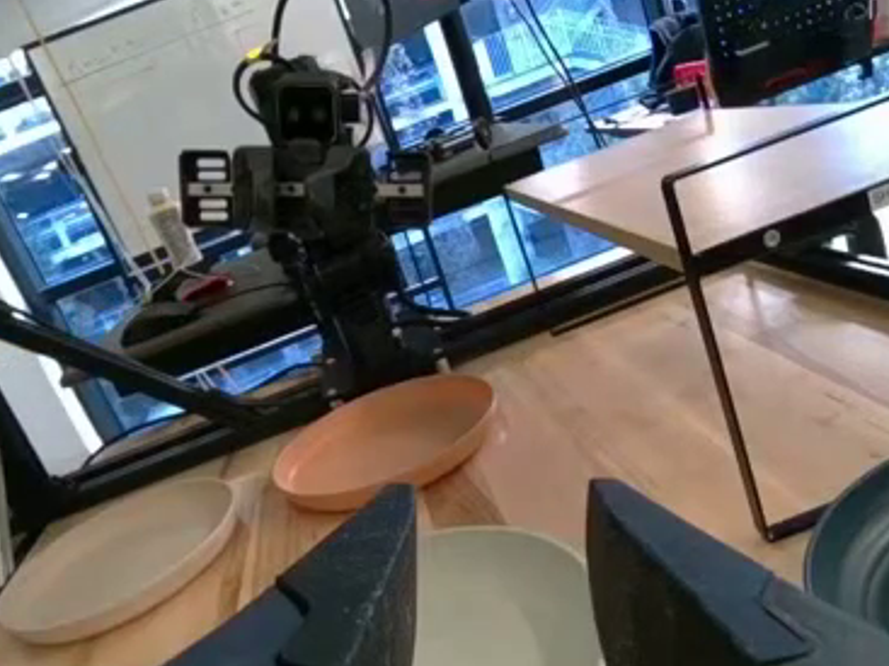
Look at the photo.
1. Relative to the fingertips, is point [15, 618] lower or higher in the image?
In the image, point [15, 618] appears lower than the fingertips.
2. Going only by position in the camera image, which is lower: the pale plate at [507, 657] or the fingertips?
The pale plate at [507, 657] is lower in the camera image.
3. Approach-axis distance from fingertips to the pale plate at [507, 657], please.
It's 20.0 centimeters.
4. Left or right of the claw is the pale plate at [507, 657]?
Looks like right.
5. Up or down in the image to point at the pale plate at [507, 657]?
Direction: down.
